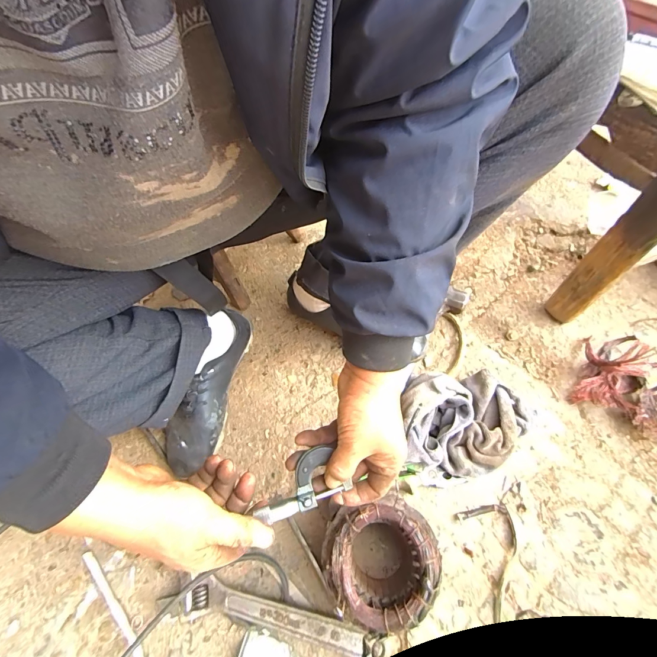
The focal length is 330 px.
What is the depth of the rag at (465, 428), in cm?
48.2
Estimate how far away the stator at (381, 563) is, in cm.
38.1
